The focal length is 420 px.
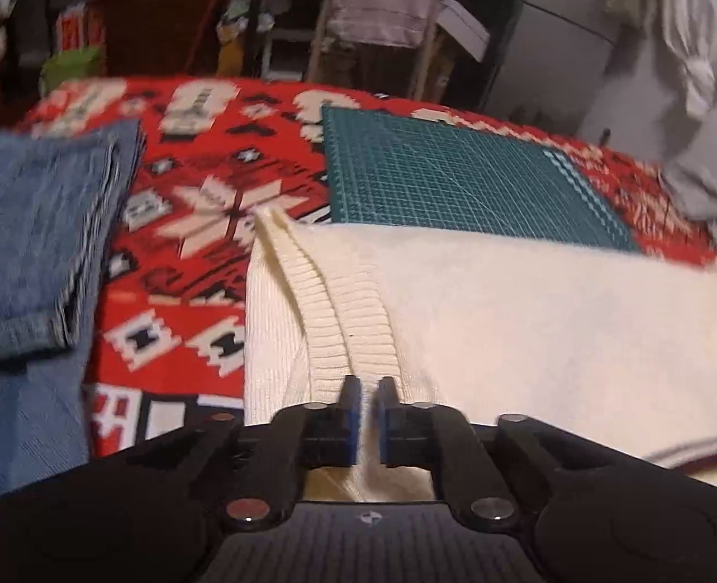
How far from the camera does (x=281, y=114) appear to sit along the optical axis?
0.371 meters

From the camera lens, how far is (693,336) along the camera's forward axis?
0.822 feet

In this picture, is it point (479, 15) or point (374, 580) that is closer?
point (374, 580)

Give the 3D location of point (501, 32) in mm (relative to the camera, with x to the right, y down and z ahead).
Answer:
(546, -1005, 1319)

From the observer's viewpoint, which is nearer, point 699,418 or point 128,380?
point 128,380

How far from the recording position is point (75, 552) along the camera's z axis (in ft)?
0.129

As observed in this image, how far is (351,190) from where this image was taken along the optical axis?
11.77 inches

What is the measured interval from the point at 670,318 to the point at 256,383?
300 mm

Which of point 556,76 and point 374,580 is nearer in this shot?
point 374,580

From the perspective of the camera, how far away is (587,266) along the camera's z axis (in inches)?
10.74

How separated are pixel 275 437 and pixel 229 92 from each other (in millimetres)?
405

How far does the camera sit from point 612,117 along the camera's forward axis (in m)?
1.473

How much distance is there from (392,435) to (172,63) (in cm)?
173.3

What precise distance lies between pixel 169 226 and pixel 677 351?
36.0cm

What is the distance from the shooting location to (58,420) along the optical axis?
0.125 metres

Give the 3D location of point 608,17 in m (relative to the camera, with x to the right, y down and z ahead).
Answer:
(1.008, -1.121, 1.190)

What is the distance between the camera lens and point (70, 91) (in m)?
0.353
